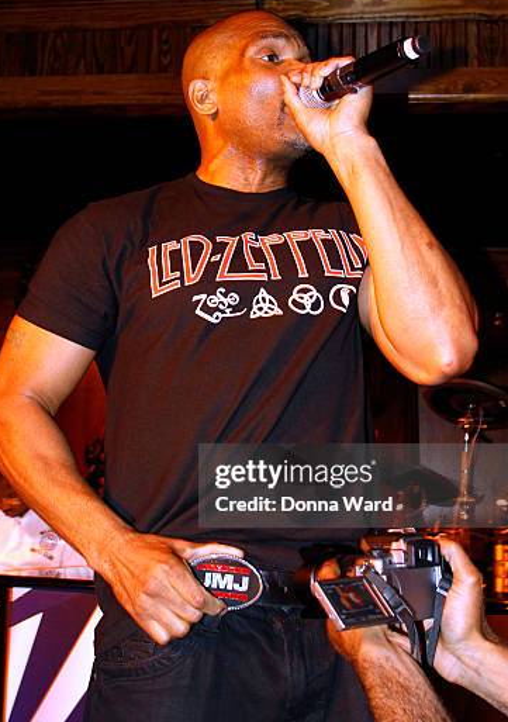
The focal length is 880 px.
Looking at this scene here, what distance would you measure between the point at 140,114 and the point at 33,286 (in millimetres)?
2517

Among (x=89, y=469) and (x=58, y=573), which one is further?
(x=89, y=469)

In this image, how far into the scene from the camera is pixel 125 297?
51.4 inches

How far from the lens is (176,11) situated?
365cm

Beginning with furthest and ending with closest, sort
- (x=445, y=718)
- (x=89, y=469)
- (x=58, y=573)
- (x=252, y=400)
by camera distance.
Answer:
(x=89, y=469), (x=58, y=573), (x=252, y=400), (x=445, y=718)

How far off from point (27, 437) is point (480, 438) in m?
4.32

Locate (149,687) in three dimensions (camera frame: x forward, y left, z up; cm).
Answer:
(107, 13, -39)

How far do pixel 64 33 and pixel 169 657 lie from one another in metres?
3.25

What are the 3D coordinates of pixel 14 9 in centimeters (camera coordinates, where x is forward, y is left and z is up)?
(372, 102, 150)

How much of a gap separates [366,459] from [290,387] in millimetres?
180

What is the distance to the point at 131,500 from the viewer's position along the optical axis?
1209 mm

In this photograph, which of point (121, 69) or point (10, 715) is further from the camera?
point (121, 69)

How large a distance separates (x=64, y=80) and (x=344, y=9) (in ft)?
3.94

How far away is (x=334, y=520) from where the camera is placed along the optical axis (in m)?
1.20

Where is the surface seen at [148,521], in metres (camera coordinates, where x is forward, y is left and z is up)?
(1.18, 0.14, -0.21)

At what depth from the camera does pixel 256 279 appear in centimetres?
129

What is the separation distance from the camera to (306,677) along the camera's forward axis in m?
1.10

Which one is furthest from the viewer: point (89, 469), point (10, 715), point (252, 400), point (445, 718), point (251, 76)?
point (89, 469)

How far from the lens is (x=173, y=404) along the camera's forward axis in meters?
1.21

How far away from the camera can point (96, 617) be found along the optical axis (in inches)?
97.6

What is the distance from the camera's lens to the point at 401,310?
47.3 inches

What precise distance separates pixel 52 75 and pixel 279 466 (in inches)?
117

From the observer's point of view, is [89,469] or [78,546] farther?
[89,469]
